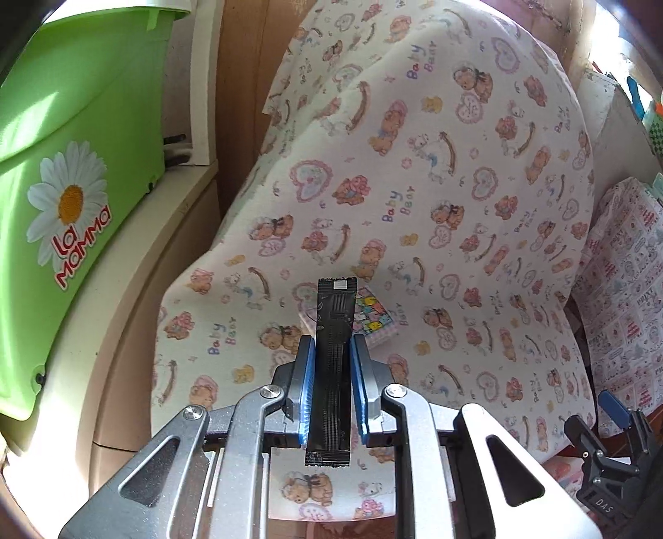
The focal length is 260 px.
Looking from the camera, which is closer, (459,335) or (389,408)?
(389,408)

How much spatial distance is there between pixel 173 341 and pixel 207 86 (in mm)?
326

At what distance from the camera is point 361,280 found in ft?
0.88

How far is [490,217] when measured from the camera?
22.5cm

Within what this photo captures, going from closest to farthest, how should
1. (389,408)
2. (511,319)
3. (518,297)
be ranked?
(389,408) → (511,319) → (518,297)

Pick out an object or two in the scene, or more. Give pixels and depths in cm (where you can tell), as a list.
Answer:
- wooden panel [240,83]: 37.9 cm
- small colourful tissue packet [374,321]: 21.4 cm
- long black sachet wrapper [333,331]: 11.6 cm
- bear-print cloth [414,207]: 22.0 cm
- cream cabinet [137,290]: 21.1 cm
- daisy label [71,199]

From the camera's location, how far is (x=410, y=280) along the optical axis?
0.28m

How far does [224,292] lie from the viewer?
0.779ft

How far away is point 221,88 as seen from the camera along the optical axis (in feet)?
1.25

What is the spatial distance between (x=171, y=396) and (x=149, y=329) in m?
0.12

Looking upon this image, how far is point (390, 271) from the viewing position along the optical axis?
26.8cm

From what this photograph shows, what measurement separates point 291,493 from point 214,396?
0.10 metres

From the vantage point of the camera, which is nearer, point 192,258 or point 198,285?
point 198,285

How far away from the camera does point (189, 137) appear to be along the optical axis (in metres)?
0.31

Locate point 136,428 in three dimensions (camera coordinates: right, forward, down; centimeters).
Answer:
(-22.4, 19.0, 17.5)

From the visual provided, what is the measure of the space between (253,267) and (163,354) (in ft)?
0.40

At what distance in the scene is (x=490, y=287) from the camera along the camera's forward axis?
11.81 inches

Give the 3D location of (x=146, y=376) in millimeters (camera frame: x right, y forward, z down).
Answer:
(-219, 230, 119)
